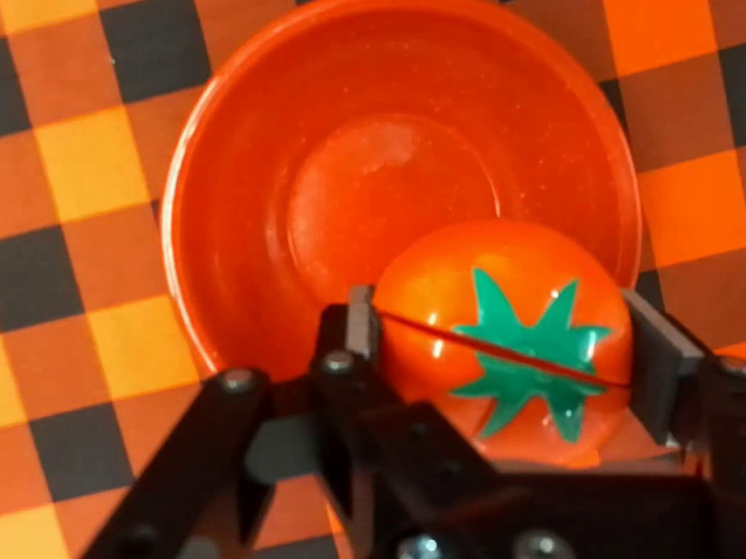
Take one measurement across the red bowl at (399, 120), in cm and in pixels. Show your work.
True span ≈ 15.8 cm
Edges: (161, 226), (607, 106)
Span in pixels = √((607 − 161)² + (226 − 106)²) = 462 px
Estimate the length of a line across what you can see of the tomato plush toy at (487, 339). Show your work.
True span ≈ 5.5 cm
Edges: (383, 332), (632, 350)
Span in pixels = √((632 − 383)² + (350 − 332)²) = 250 px
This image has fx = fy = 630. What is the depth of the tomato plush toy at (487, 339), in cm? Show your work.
Distance = focal length × true span ÷ span in pixels = 630 × 5.5 ÷ 250 = 13.9 cm
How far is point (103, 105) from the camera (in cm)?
27.2
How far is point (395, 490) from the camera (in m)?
0.090
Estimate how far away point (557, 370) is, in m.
0.131
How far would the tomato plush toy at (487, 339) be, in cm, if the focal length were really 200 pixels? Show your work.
Distance = focal length × true span ÷ span in pixels = 200 × 5.5 ÷ 250 = 4.4 cm
